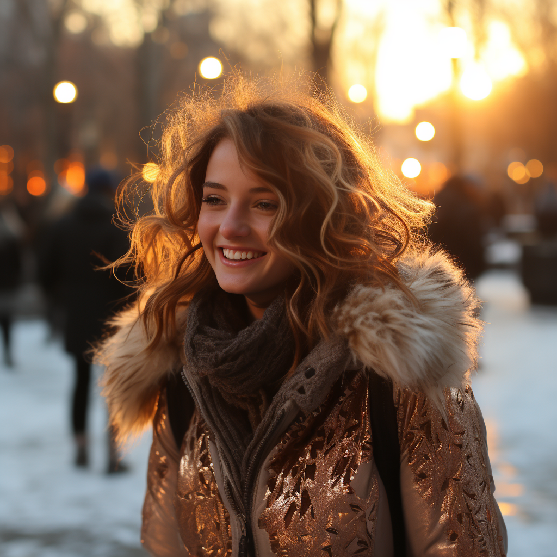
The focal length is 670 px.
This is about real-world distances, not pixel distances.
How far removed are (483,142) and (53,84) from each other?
38388 mm

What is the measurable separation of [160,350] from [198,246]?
1.15ft

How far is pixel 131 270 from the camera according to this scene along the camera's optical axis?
16.6 ft

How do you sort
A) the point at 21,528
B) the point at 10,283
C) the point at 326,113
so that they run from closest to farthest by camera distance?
the point at 326,113
the point at 21,528
the point at 10,283

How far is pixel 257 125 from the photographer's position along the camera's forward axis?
1.82 metres

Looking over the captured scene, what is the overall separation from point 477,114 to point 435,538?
4901 centimetres

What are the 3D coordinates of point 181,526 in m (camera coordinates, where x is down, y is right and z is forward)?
(0.72, -0.28, 1.94)

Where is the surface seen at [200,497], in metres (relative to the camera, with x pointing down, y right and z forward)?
(0.61, -0.21, 1.85)

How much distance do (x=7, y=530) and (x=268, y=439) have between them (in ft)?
11.1

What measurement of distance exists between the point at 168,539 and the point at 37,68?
25.4 meters

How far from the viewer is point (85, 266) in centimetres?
524

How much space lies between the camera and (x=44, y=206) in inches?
603

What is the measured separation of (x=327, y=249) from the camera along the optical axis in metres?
1.79

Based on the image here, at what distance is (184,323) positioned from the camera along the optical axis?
2.06 meters

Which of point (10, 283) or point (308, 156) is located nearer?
point (308, 156)

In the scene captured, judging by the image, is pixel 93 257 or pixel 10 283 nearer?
pixel 93 257

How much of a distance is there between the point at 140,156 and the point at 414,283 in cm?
1370

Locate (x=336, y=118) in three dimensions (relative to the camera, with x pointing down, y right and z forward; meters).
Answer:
(-0.48, 0.17, 1.99)

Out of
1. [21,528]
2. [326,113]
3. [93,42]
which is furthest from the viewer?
[93,42]

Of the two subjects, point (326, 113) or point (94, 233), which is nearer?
point (326, 113)

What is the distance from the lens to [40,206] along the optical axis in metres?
16.1

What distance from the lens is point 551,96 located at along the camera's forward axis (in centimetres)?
3734

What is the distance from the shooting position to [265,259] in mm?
1816
